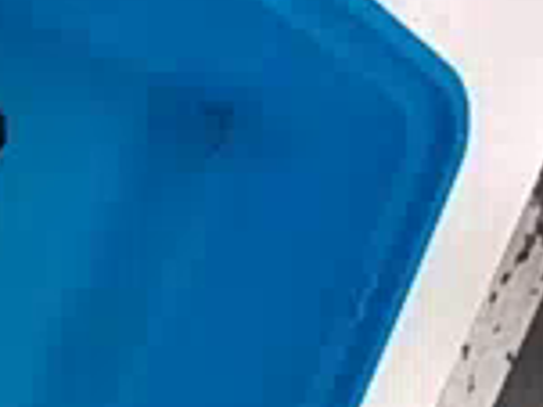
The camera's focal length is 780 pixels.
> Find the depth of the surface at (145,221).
Approximately 10.6 inches.
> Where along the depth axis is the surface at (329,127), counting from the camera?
Roughly 10.1 inches from the viewpoint.
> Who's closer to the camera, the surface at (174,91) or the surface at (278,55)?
The surface at (278,55), it seems.
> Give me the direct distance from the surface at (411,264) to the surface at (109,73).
Around 4.4 inches.
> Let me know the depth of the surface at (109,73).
It's roughly 9.7 inches from the lens.
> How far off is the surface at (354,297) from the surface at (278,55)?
I get 3.1 inches.
